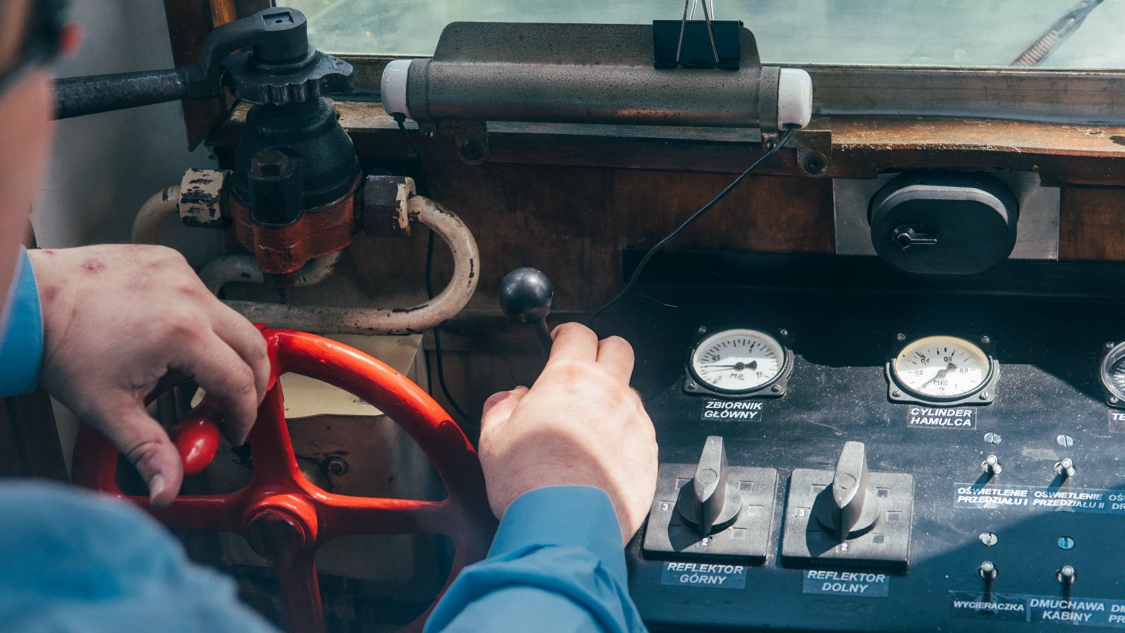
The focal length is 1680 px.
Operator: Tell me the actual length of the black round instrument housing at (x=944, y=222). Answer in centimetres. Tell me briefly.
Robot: 11 cm end to end.
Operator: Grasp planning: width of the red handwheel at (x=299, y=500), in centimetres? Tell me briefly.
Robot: About 31 cm across.
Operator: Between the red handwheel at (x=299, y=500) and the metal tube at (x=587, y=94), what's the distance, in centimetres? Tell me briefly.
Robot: Straight line: 39 cm.
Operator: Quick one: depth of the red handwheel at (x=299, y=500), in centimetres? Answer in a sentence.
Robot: The camera is 130 cm from the red handwheel at (x=299, y=500).
